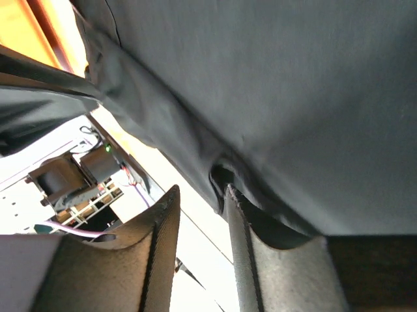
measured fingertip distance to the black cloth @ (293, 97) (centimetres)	7.4
